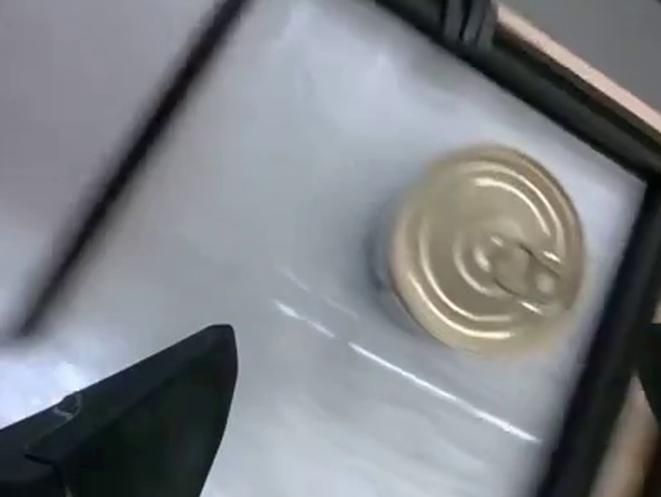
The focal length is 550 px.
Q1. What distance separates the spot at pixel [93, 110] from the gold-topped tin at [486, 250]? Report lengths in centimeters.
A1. Just about 17.0 cm.

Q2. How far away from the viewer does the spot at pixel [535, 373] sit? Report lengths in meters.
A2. It's about 0.252 m away.

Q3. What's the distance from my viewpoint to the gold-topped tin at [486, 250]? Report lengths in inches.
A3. Somewhere near 8.3 in.

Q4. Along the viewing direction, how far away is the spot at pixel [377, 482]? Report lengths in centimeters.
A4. It's 23.3 cm away.

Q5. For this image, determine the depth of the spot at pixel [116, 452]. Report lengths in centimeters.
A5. Roughly 7.0 cm.

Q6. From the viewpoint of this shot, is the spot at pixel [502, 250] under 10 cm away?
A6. nope

